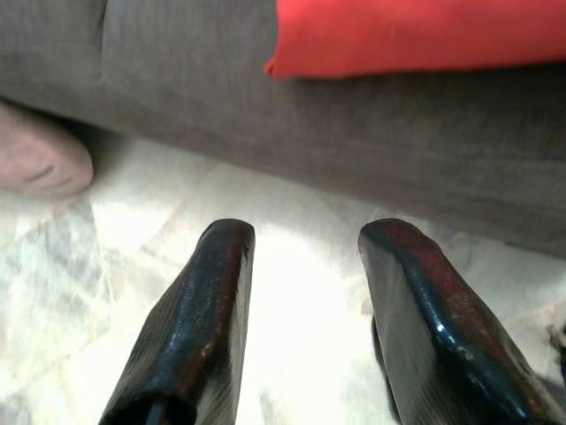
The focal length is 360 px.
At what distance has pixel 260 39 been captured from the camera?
274 mm

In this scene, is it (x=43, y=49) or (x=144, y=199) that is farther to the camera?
(x=144, y=199)

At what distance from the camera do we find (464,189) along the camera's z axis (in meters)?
0.279

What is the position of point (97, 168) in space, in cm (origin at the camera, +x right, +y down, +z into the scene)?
(-42.8, -9.9, 81.3)

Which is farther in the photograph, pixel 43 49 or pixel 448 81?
pixel 43 49

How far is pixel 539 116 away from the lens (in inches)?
8.91

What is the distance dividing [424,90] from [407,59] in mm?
61

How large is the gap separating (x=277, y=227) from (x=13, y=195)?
669 mm

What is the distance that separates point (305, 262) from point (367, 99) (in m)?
0.427

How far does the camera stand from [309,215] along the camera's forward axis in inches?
26.25

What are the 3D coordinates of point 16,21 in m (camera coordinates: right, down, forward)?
(-0.277, -0.196, 0.367)

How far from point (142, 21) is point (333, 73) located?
7.91 inches

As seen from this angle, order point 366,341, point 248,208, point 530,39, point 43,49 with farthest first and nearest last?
point 248,208 → point 366,341 → point 43,49 → point 530,39

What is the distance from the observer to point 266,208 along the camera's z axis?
69.1 cm

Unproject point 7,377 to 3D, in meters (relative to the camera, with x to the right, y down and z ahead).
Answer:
(-0.597, 0.355, 0.766)

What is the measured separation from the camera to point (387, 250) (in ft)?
0.266

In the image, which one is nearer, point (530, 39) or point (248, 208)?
point (530, 39)

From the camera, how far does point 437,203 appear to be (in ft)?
1.036

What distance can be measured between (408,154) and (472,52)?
0.105 m

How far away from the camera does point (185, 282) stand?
0.066 meters

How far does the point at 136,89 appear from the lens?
0.353 meters

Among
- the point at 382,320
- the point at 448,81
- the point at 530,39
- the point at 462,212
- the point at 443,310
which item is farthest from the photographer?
the point at 462,212

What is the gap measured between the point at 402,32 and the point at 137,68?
259 mm
